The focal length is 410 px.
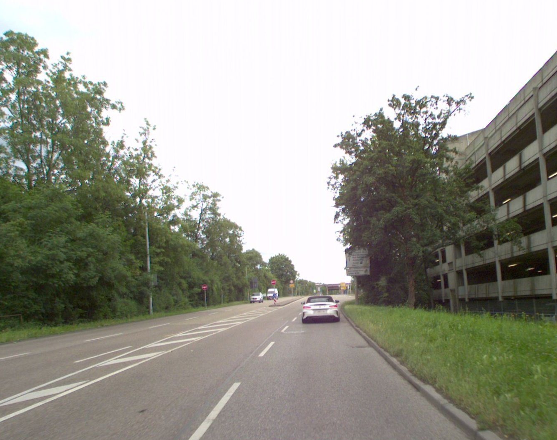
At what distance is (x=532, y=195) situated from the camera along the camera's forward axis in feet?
87.0

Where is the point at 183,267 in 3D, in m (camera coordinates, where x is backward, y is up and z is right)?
(-44.12, -5.25, -10.12)

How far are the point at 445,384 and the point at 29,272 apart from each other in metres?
20.8

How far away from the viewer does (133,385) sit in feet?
22.2

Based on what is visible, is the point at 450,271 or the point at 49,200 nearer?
the point at 49,200

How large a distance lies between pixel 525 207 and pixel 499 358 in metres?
25.6

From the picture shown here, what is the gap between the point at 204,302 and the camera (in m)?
49.5

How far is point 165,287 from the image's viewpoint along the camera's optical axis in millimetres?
38183

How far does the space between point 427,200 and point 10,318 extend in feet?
73.4

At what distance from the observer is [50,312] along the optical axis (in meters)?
22.4

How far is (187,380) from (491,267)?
3761 cm

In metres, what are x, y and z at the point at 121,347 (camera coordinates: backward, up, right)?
(-12.35, -3.93, -4.82)

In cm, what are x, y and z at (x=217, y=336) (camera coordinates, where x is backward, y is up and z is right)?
(-1456, -425, -222)

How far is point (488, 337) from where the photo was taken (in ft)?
26.8

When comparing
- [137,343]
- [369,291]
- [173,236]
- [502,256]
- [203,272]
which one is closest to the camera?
[137,343]

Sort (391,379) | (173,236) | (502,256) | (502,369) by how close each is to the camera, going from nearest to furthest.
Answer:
(502,369) → (391,379) → (502,256) → (173,236)

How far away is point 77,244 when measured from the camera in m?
23.0

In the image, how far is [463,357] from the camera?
615 cm

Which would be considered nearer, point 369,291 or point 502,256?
point 502,256

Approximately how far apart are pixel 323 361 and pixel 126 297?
81.9ft

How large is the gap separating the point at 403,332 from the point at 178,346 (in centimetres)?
661

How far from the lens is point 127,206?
33.3 metres

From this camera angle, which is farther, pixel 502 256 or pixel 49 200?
pixel 502 256
